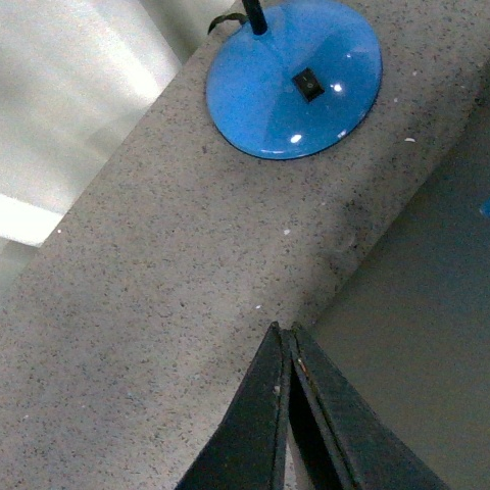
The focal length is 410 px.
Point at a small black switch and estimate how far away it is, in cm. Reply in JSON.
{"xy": [305, 79], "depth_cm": 28.4}
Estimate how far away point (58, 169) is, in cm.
35.0
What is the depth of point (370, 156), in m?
0.292
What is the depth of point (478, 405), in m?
0.226
